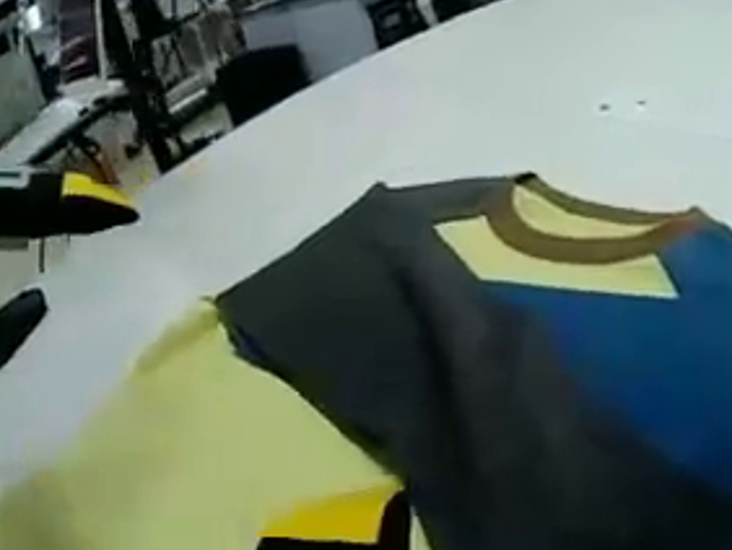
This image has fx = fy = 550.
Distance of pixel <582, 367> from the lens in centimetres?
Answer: 22
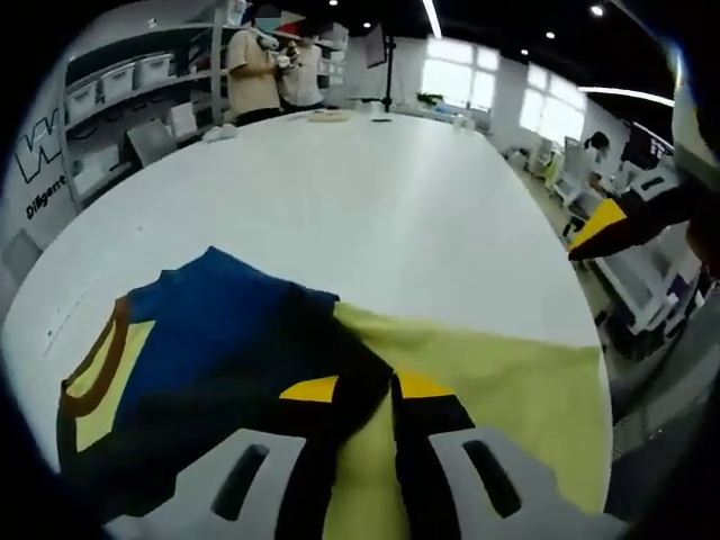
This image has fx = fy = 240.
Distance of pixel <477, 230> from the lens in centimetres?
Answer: 27
